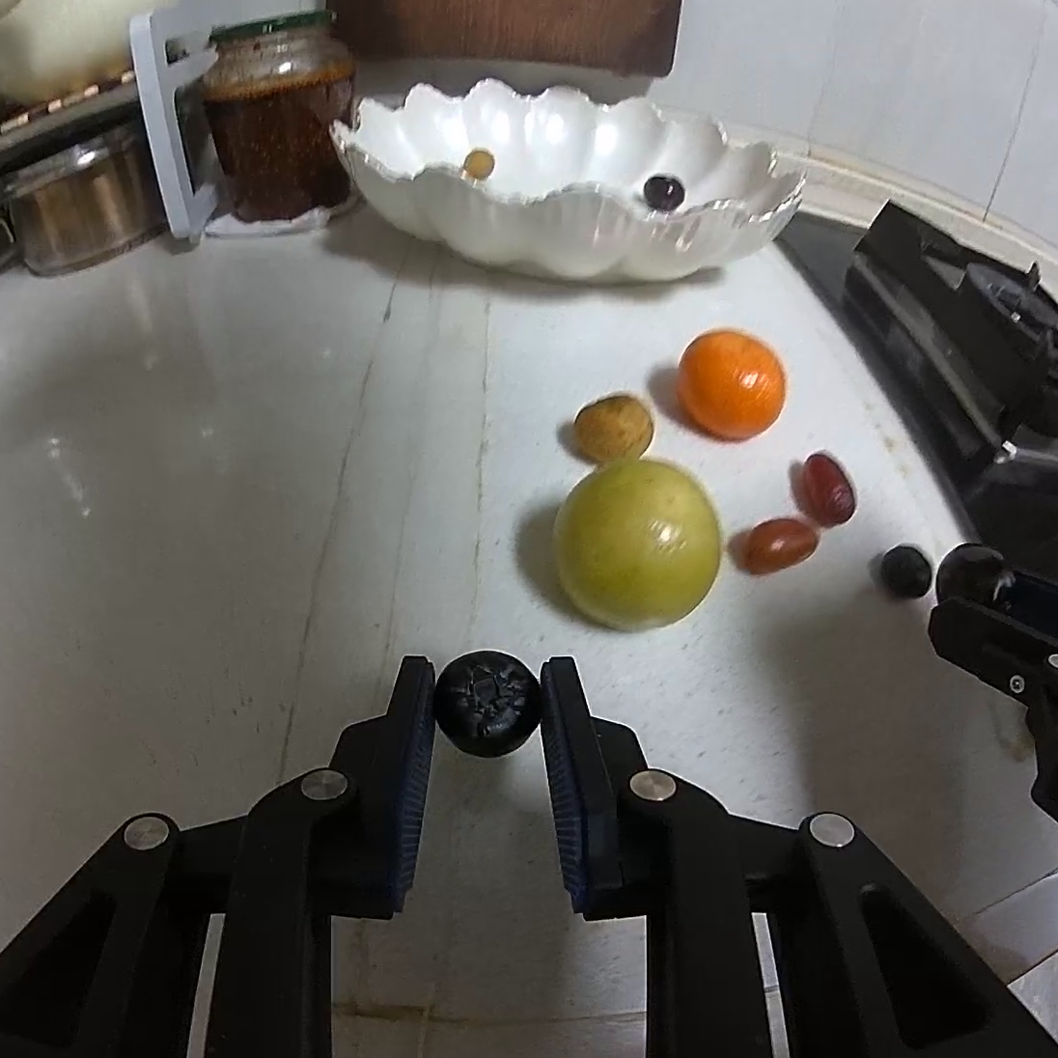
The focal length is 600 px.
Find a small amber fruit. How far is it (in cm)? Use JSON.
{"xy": [614, 427], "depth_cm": 20.0}
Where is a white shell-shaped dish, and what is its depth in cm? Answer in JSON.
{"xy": [560, 208], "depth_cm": 22.3}
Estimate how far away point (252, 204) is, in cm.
33.6
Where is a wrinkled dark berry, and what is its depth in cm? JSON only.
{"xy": [485, 692], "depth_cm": 10.9}
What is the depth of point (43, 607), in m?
0.168
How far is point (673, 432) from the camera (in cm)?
22.7
